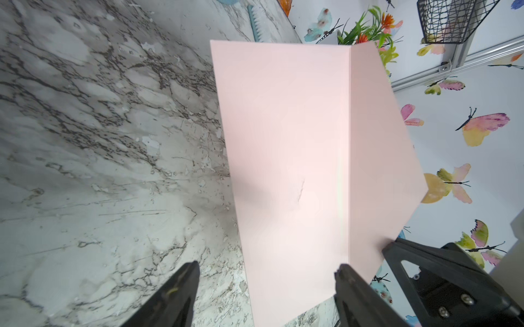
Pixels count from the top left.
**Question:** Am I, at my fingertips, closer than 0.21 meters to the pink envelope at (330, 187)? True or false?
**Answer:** true

